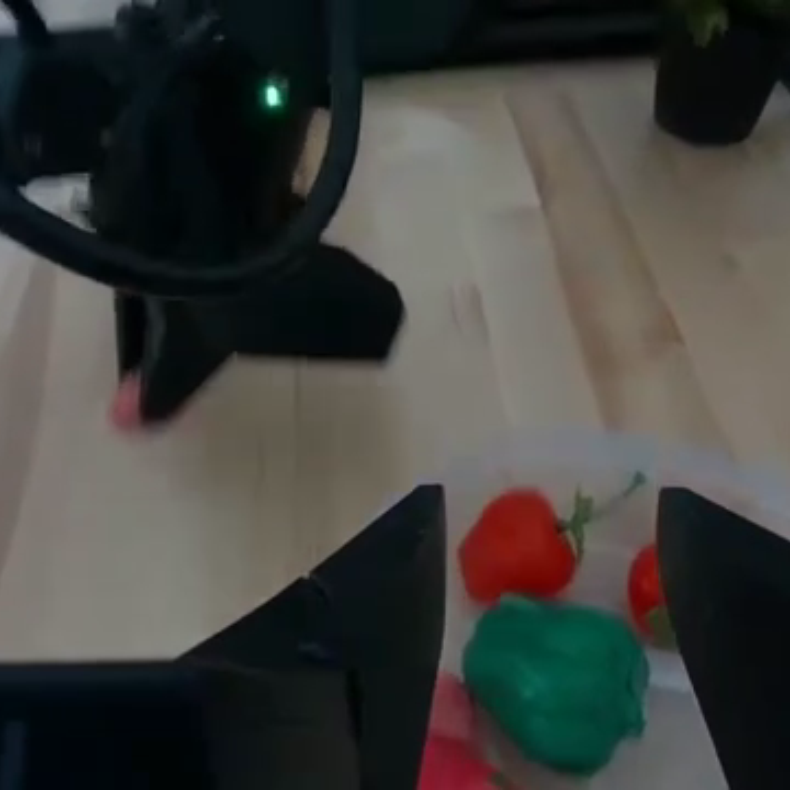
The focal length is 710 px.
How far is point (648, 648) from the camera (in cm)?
25.3
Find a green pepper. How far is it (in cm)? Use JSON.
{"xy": [554, 655], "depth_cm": 20.3}
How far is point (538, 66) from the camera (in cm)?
52.7
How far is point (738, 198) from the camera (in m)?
0.43
